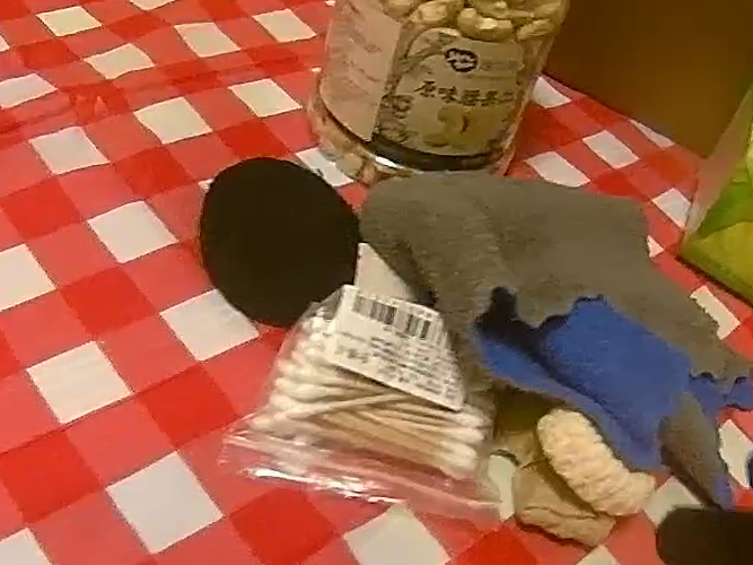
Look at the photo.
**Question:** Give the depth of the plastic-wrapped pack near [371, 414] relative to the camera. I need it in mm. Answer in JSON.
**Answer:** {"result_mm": 270}

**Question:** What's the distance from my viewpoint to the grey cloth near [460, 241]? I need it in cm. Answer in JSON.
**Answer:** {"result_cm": 26.3}

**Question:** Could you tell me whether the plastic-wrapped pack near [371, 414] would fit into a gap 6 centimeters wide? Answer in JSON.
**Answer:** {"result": false}

